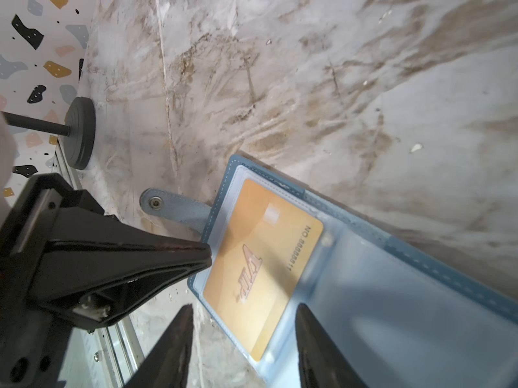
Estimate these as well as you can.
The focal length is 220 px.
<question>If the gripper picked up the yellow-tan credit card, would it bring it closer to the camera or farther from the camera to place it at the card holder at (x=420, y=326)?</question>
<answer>closer</answer>
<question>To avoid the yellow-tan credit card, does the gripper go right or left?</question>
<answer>left</answer>
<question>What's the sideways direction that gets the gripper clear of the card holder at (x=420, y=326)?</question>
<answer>left</answer>
